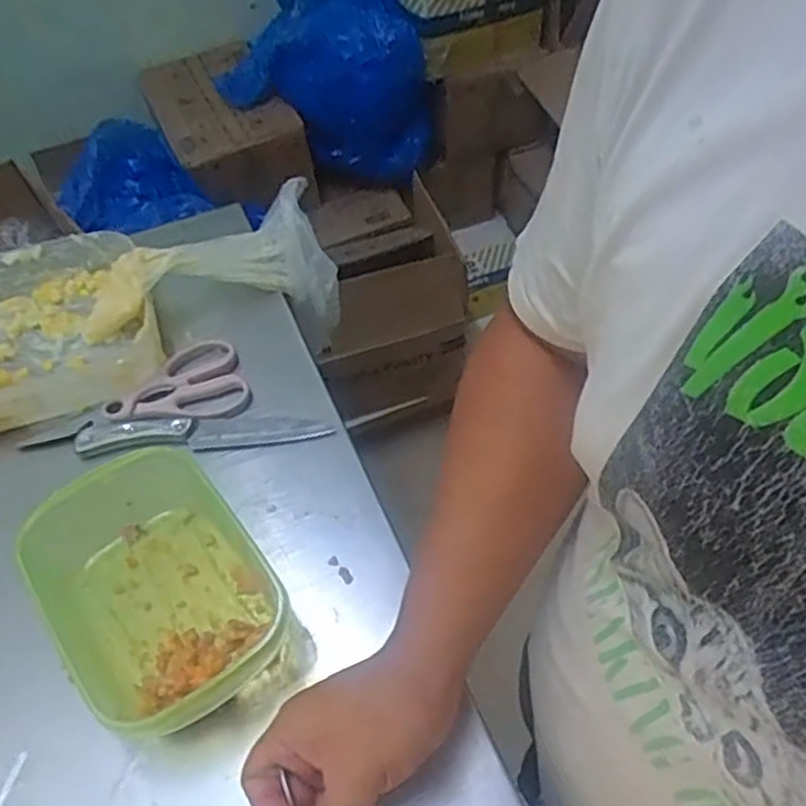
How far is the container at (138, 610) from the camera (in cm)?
50.3
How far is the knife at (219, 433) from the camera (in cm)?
60.8
